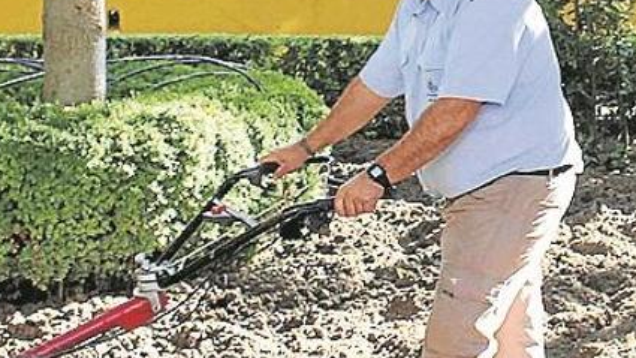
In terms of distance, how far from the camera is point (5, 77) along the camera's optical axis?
32.3 feet

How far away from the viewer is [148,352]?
715 centimetres

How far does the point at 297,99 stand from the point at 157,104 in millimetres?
1655

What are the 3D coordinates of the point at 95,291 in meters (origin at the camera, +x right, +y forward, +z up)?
(-1.05, 7.86, -0.53)

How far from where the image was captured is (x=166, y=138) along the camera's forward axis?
7854 millimetres

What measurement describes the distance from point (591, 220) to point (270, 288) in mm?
2234

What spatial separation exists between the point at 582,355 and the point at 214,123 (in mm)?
2385

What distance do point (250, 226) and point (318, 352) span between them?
215 cm

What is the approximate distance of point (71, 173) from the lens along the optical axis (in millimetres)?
7577

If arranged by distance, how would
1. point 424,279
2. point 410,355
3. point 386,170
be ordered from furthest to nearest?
1. point 424,279
2. point 410,355
3. point 386,170

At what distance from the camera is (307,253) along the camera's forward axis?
8.49 metres

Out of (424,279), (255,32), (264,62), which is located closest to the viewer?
(424,279)

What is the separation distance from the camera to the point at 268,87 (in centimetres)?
983

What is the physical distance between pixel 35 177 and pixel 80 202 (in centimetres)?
24

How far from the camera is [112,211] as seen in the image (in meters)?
7.74

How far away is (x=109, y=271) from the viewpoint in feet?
25.7

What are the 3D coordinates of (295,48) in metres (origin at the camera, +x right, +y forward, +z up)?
(-0.18, 13.30, 1.03)

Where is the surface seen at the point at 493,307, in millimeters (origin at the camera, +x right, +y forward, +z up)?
(494, 4725, -363)

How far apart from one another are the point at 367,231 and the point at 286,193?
0.50 meters

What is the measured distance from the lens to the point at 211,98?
29.2 ft

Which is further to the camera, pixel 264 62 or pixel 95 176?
pixel 264 62

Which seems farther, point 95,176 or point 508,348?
point 95,176

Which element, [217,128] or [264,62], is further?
[264,62]
